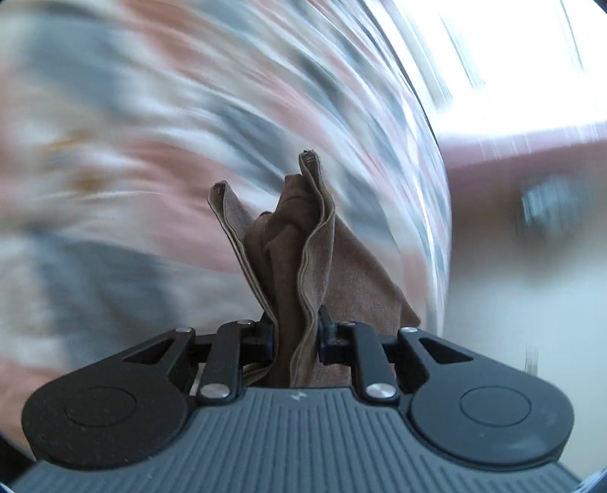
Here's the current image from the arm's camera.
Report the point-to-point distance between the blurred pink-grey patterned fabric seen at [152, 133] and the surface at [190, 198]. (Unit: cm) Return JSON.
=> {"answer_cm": 7.8}
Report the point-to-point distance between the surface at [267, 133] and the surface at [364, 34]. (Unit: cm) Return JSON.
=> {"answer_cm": 70.8}
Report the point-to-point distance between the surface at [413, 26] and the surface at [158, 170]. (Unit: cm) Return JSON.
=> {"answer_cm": 243.8}
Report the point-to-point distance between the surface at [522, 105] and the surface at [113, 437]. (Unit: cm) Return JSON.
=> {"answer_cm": 267.4}
